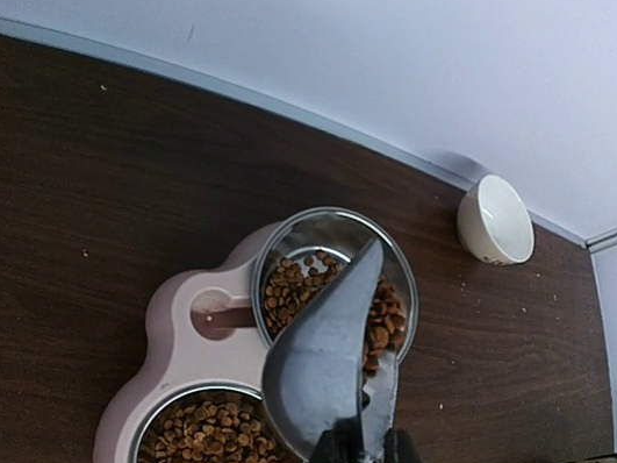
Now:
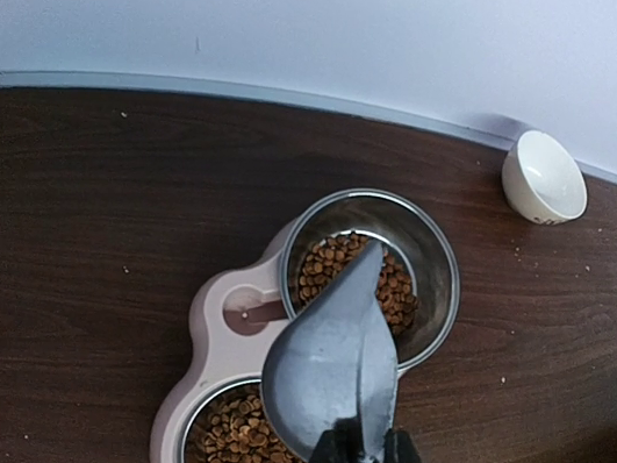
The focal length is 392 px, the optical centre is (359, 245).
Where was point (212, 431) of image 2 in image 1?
[163, 435]
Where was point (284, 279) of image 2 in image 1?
[256, 286]
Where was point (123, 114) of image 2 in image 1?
[102, 87]
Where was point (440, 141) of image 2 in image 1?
[404, 171]
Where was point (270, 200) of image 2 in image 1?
[239, 204]
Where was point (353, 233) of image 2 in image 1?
[320, 250]
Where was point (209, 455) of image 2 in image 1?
[159, 460]
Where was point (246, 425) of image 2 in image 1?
[201, 431]
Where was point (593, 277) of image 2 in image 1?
[528, 318]
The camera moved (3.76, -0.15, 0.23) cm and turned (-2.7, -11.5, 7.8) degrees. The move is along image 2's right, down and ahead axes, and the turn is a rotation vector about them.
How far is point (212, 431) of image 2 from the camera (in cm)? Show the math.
Same point in image 1: (163, 435)
Lens distortion: too large to triangulate
Depth: about 24.4 cm
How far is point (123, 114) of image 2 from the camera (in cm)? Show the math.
Same point in image 1: (102, 87)
Lens distortion: too large to triangulate
Depth: about 32.1 cm
